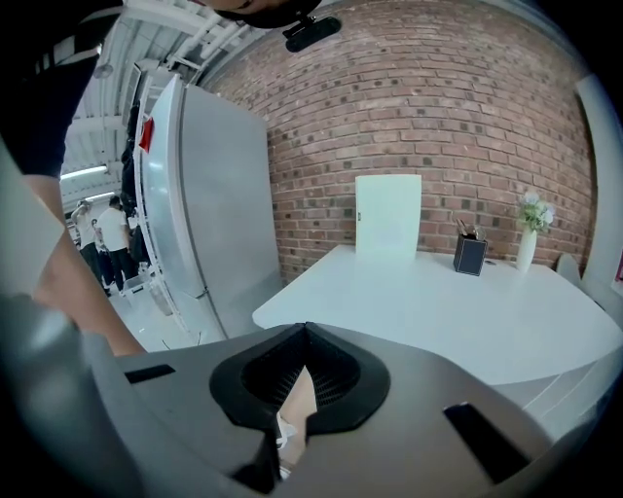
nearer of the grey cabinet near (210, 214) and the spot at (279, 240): the grey cabinet near (210, 214)
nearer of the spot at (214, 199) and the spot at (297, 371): the spot at (297, 371)
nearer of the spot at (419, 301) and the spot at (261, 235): the spot at (419, 301)
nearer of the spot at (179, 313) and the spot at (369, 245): the spot at (369, 245)
